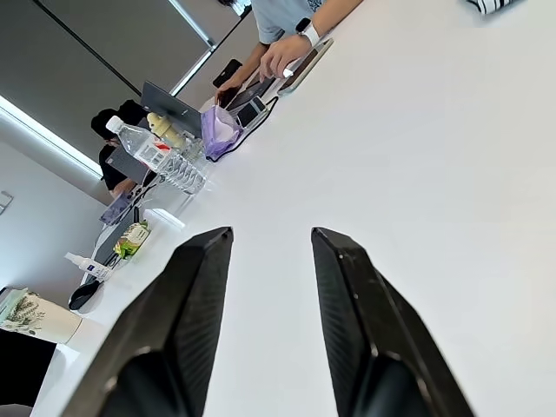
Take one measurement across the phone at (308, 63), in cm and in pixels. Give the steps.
Actual span: about 16.6 cm
Edges: (282, 95), (328, 39)
Span in pixels = sqrt((328 - 282)^2 + (95 - 39)^2) = 72 px
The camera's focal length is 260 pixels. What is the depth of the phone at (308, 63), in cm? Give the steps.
Distance from the camera = focal length * actual span / span in pixels = 260 * 16.6 / 72 = 59.9 cm
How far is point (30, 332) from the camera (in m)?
0.500
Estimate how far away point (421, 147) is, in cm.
21.5
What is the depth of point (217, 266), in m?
0.081
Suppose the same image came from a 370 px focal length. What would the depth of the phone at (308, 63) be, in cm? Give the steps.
Distance from the camera = focal length * actual span / span in pixels = 370 * 16.6 / 72 = 85.3 cm
